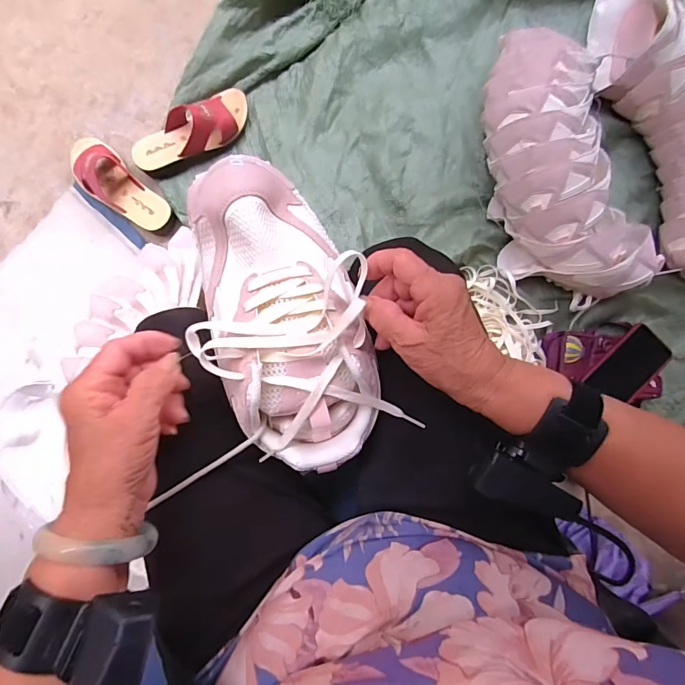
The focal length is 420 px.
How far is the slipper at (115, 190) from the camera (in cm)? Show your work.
Edge pixels: (73, 145), (163, 228)
Physical size parallel to the image plane ≈ 22.0 cm
Size in the image = √((163 − 73)² + (228 − 145)²) = 122 px
Depth = focal length × physical size / size in the image = 420 × 22.0 / 122 = 75.7 cm
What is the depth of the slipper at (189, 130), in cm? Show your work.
Edge pixels: (131, 151), (247, 109)
Physical size parallel to the image plane ≈ 22.1 cm
Size in the image = √((247 − 131)² + (151 − 109)²) = 123 px
Depth = focal length × physical size / size in the image = 420 × 22.1 / 123 = 75.5 cm
